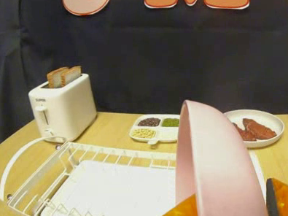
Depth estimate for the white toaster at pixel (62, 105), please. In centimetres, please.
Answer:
Approximately 62 cm
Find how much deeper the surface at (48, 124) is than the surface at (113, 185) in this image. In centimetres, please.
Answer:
Approximately 17 cm
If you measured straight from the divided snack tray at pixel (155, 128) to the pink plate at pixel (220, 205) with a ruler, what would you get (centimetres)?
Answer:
Approximately 61 cm
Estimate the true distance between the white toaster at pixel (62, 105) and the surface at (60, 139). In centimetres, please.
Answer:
Approximately 11 cm
